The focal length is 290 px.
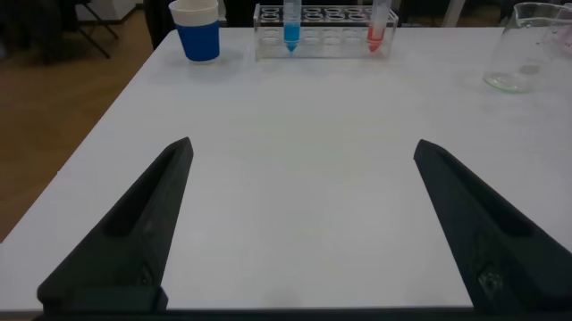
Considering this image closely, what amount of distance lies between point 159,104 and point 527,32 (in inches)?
20.10

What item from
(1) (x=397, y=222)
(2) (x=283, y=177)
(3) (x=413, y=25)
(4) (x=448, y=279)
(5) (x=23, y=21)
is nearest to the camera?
(4) (x=448, y=279)

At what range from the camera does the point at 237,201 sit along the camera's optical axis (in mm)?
287

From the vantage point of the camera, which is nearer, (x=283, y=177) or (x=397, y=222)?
(x=397, y=222)

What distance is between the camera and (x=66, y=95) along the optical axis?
1796 millimetres

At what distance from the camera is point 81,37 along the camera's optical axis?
250.2 cm

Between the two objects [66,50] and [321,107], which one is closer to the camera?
[321,107]

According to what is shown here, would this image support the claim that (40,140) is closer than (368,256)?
No

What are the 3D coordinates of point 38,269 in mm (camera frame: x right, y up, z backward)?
(-198, -91, -235)

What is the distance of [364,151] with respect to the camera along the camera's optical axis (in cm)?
34.1

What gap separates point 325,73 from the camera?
1.574ft

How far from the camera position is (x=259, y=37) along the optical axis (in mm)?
487

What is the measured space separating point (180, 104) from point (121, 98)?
92 millimetres

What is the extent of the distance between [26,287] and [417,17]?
3546 mm

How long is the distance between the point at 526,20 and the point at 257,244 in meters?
0.449

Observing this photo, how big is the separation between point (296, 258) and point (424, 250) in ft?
0.367

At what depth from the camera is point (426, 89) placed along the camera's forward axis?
444mm

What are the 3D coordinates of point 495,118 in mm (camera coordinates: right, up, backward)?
(293, 57, -390)

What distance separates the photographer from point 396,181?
0.306 metres

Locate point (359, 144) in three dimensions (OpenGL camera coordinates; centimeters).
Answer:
(9.6, 1.9, -34.9)

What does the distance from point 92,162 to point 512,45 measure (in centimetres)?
56.7

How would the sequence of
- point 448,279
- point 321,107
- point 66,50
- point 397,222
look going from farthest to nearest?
point 66,50 > point 321,107 > point 397,222 > point 448,279

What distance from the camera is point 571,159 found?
0.331 m
